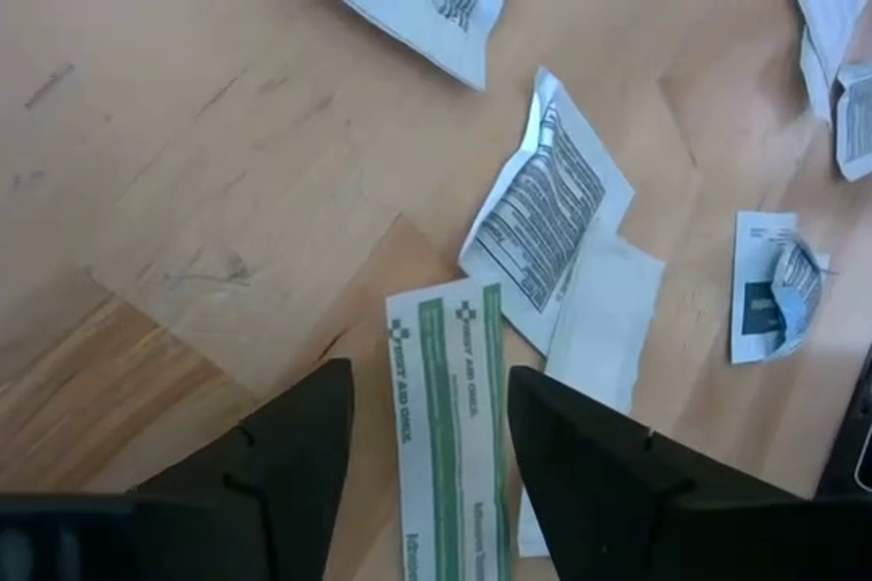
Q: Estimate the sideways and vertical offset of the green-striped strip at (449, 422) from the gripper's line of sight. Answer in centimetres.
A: To aim the arm at the green-striped strip at (449, 422), jog it 0.8 centimeters right and 1.4 centimeters down.
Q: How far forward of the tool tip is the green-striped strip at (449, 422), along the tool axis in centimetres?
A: Along the gripper's pointing direction, the green-striped strip at (449, 422) lies ahead of the fingertips by 0.9 centimeters.
